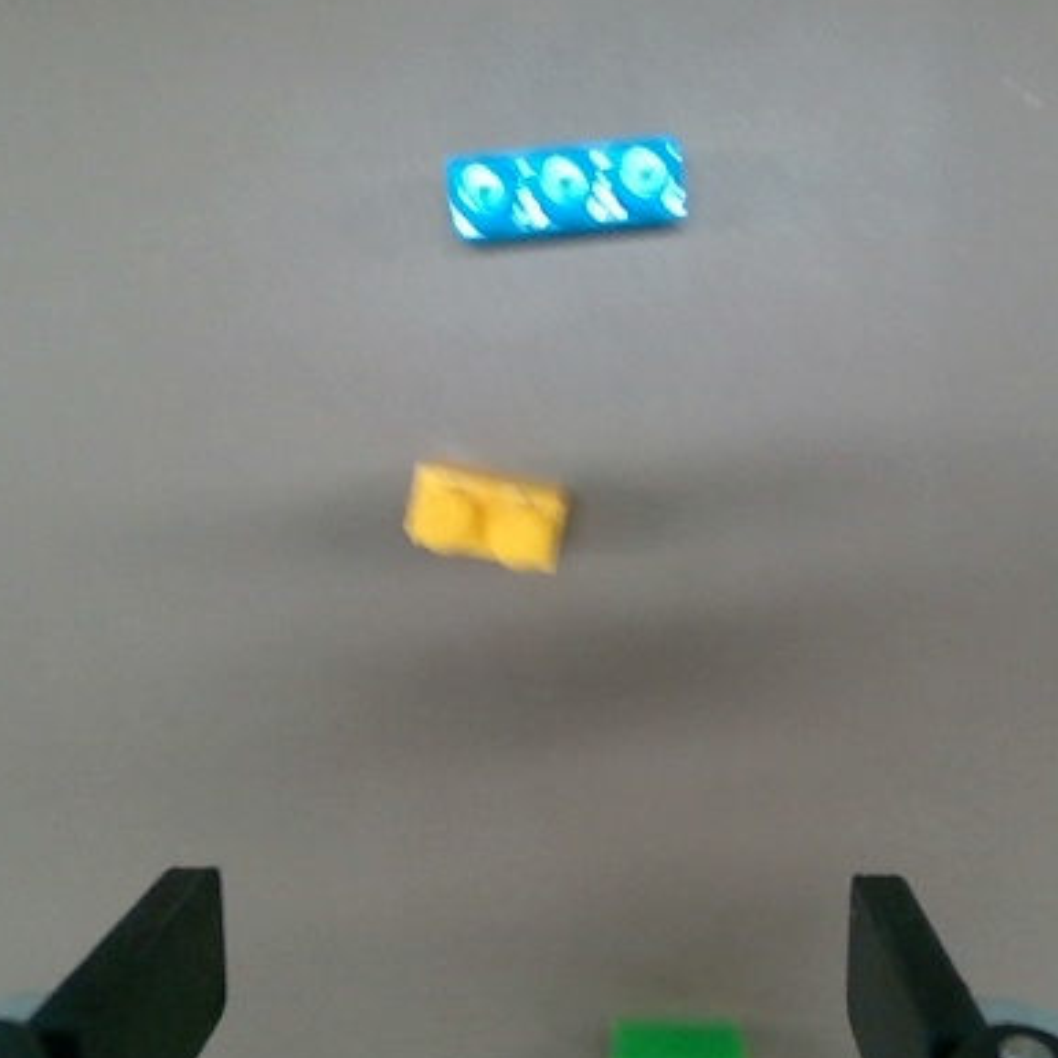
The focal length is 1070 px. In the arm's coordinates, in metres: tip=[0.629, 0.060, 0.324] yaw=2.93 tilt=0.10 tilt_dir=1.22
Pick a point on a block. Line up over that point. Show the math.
Block: pixel (505, 522)
Spot straight below the gripper: (595, 499)
Offset right in the image ≈ -0.036 m
Offset up in the image ≈ -0.001 m
Image right, in the arm's axes = (cos(yaw), sin(yaw)) = (cos(2.93), sin(2.93)) = (-0.978, 0.210)
Image up, in the arm's axes = (-sin(yaw), cos(yaw)) = (-0.210, -0.978)
Move = offset right × image right + offset up × image up = -0.036 × (-0.978, 0.210) + (-0.001) × (-0.210, -0.978) = (0.035, -0.007) m
Target = tip + move = (0.629, 0.060) + (0.035, -0.007) = (0.664, 0.053) m
Distance to move = √(0.035² + (-0.007)²) = 0.036 m
Lined up before moving (within 0.02 m)? 0.036 ≥ 0.02, so no
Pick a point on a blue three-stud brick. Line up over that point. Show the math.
Blue three-stud brick: pixel (615, 182)
Spot straight below the gripper: (595, 499)
Offset right in the image ≈ 0.013 m
Offset up in the image ≈ 0.136 m
Image right, in the arm's axes = (cos(yaw), sin(yaw)) = (cos(2.93), sin(2.93)) = (-0.978, 0.210)
Image up, in the arm's axes = (-sin(yaw), cos(yaw)) = (-0.210, -0.978)
Move = offset right × image right + offset up × image up = 0.013 × (-0.978, 0.210) + 0.136 × (-0.210, -0.978) = (-0.041, -0.130) m
Target = tip + move = (0.629, 0.060) + (-0.041, -0.130) = (0.588, -0.070) m
Distance to move = √((-0.041)² + (-0.130)²) = 0.136 m
Lined up before moving (within 0.02 m)? 0.136 ≥ 0.02, so no
